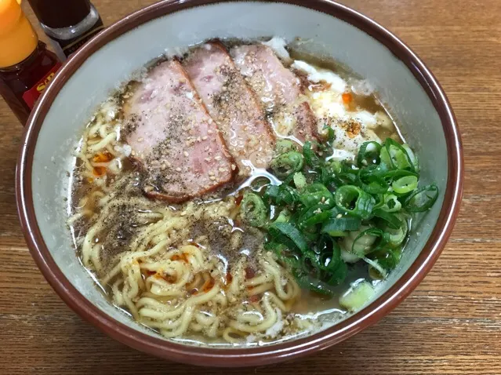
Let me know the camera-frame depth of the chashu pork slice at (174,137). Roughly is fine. about 37 cm
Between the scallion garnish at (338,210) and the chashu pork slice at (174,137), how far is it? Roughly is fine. about 10 cm
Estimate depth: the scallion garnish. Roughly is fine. about 32 cm
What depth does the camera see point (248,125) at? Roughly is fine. about 38 cm
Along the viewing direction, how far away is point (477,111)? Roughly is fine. about 40 cm
